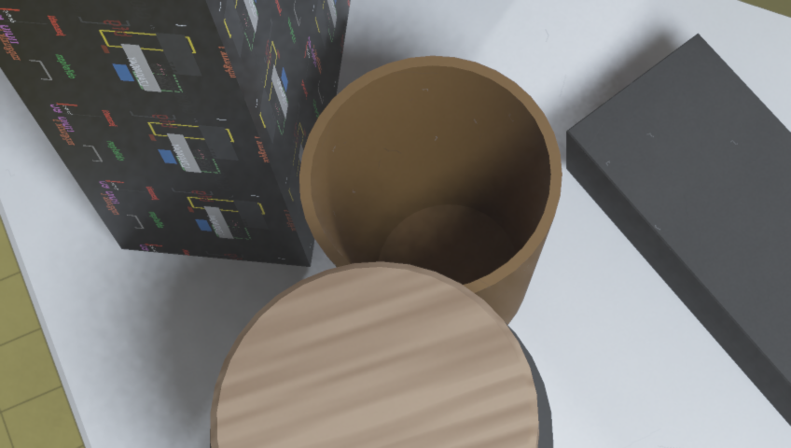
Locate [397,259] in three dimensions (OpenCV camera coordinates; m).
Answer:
(0.001, 0.011, 0.577)

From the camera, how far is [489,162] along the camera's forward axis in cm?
54.9

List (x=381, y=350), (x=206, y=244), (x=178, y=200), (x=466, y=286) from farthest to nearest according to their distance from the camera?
(x=206, y=244) → (x=178, y=200) → (x=466, y=286) → (x=381, y=350)

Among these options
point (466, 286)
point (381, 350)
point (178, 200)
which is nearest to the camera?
point (381, 350)

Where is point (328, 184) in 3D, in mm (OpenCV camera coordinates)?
(-19, -11, 521)

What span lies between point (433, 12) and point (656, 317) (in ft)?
0.41

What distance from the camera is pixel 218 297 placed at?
1.909 ft

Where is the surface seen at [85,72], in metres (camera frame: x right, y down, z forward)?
(-0.076, -0.037, 0.458)

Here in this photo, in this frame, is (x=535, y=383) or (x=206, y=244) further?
(x=206, y=244)

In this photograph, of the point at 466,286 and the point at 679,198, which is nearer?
the point at 466,286

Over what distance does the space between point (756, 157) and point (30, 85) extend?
213 mm

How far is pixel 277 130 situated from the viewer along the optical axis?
1.665ft

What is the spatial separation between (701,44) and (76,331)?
21.1cm

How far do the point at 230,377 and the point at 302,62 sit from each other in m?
0.13

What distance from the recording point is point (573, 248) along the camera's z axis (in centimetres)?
57.8

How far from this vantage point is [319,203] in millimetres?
509

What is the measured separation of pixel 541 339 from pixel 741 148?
8.3 centimetres

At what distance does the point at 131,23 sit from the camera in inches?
16.85

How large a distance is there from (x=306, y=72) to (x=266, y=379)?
13.3 cm

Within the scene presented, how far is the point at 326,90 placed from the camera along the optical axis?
0.58m

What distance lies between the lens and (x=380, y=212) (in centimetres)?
56.6

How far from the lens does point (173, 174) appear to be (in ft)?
1.70

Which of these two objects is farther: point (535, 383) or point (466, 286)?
point (466, 286)
